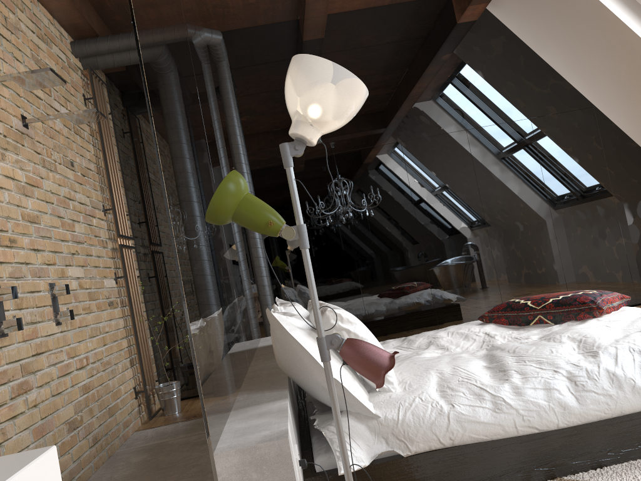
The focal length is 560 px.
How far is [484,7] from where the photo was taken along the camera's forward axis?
5.27 m

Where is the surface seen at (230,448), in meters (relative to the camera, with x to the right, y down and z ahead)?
(-0.25, 0.57, 1.53)

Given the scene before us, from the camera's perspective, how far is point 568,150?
18.0 ft

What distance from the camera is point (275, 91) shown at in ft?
17.6

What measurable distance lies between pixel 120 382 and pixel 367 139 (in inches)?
121

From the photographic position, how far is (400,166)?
5.38 meters

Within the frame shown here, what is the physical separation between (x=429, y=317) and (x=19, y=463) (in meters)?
4.85

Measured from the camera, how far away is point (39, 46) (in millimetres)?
3728

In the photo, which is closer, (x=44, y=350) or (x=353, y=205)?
(x=44, y=350)

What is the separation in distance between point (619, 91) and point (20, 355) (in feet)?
17.2

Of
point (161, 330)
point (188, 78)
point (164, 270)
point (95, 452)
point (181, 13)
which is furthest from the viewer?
point (164, 270)

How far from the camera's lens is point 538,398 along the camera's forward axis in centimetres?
208

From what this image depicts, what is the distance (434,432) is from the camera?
2.02 m

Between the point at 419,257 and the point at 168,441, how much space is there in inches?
111

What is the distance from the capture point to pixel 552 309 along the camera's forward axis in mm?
3099

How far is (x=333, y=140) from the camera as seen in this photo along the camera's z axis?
536 centimetres

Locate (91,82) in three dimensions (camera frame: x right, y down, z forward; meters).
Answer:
(-1.86, -1.28, 4.50)

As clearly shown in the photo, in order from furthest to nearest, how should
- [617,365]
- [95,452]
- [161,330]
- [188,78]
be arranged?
[161,330] → [95,452] → [188,78] → [617,365]

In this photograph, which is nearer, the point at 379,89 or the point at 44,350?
the point at 44,350

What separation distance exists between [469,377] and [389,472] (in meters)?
0.49

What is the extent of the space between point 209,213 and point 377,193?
3.83 meters

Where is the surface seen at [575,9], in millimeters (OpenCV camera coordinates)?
(2160, -1958, 4700)

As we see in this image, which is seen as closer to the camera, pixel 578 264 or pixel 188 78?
pixel 188 78
